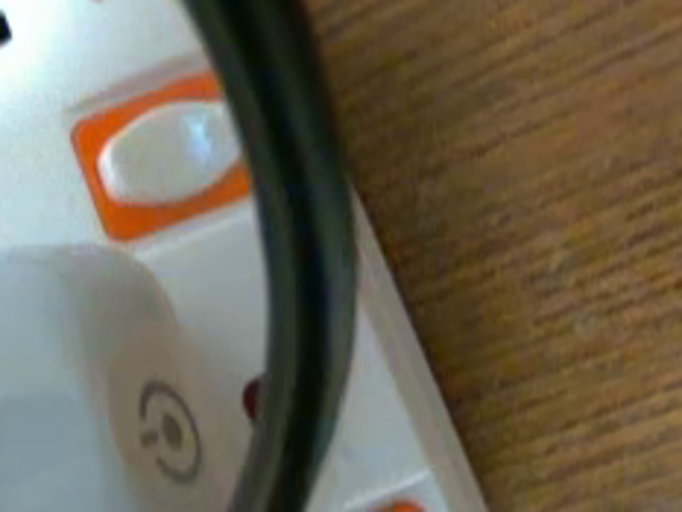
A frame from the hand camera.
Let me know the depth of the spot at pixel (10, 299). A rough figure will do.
8 centimetres

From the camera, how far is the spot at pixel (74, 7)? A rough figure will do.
11 centimetres

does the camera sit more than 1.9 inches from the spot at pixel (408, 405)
yes

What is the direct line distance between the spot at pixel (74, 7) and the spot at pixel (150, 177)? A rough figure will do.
2 centimetres

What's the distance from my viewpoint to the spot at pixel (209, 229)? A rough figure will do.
11 centimetres

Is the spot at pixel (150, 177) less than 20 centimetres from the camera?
yes

